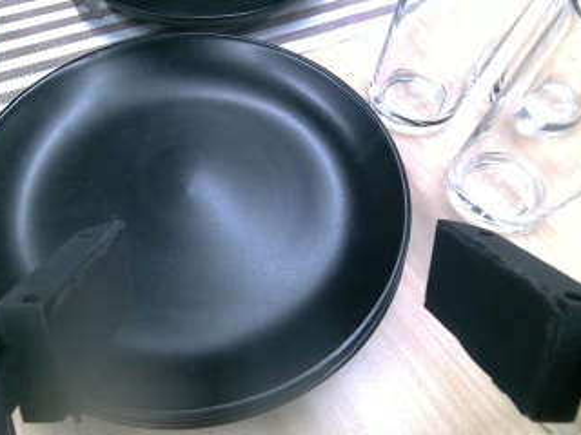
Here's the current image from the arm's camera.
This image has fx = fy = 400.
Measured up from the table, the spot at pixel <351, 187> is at 2.4 centimetres.
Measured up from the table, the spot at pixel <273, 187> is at 1.5 centimetres.
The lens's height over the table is 18.7 centimetres.
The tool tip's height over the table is 8.8 centimetres.
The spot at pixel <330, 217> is 1.8 centimetres above the table.
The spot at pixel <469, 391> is 0.0 centimetres above the table.
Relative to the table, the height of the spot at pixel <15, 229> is 2.3 centimetres.
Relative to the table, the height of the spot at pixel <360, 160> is 2.8 centimetres.
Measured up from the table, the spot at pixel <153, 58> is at 3.1 centimetres.
